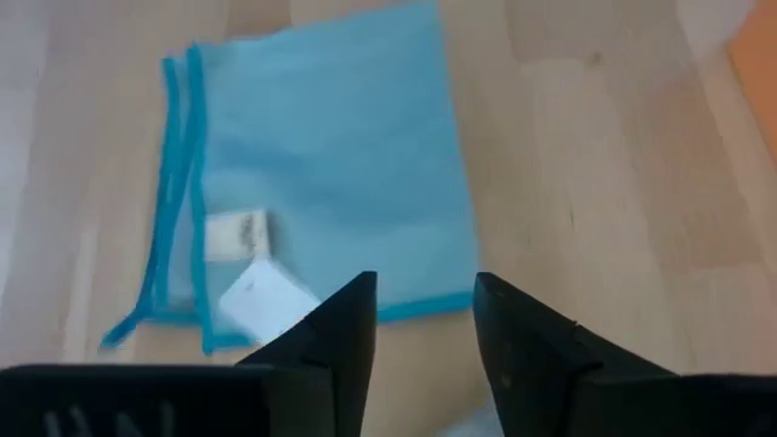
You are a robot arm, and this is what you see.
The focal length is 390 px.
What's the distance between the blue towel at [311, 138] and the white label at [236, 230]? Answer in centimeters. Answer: Close to 7.0 cm.
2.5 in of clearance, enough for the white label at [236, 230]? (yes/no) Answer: Yes
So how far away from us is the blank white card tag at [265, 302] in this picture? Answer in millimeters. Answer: Roughly 215 mm from the viewpoint.
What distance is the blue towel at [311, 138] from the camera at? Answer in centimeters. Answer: Its depth is about 23.9 cm.
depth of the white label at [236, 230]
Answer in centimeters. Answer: I'd estimate 22.9 cm.
